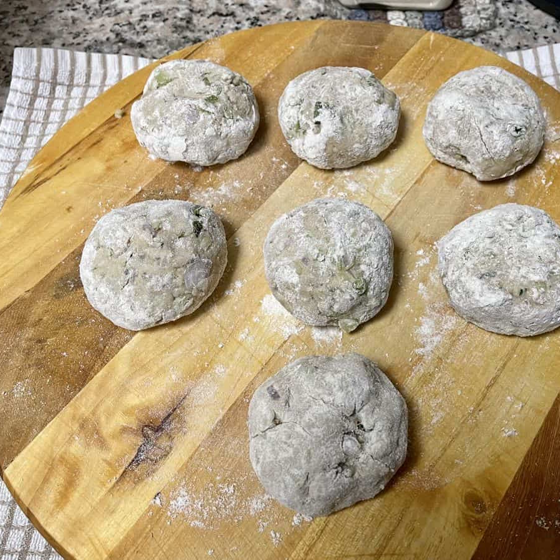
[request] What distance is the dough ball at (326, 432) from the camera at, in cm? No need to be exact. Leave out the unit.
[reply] 34
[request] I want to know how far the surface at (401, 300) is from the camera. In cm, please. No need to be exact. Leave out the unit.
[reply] 40
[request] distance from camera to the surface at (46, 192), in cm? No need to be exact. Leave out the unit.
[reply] 42
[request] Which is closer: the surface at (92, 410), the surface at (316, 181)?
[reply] surface at (92, 410)
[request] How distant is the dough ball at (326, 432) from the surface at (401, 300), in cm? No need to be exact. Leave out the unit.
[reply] 9
